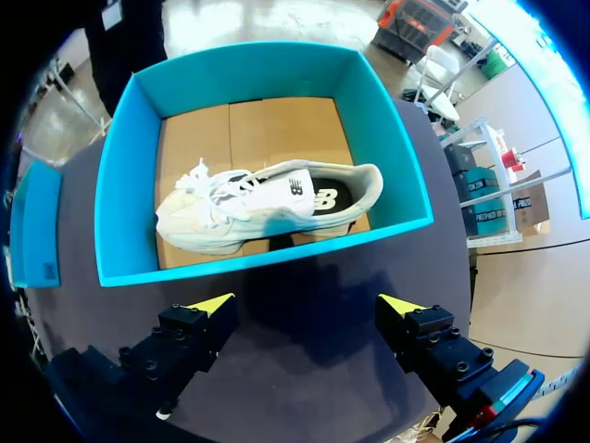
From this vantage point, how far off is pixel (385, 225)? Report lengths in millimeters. Looking through the camera, pixel (385, 225) is about 274 mm away.
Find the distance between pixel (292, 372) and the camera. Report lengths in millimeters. Pixel (292, 372) appears at a camera distance of 257 mm.
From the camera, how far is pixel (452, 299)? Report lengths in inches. The estimated depth of pixel (452, 299) from the camera is 13.0 in.
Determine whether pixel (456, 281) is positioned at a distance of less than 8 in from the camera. No.
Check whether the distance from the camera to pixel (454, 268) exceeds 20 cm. Yes.
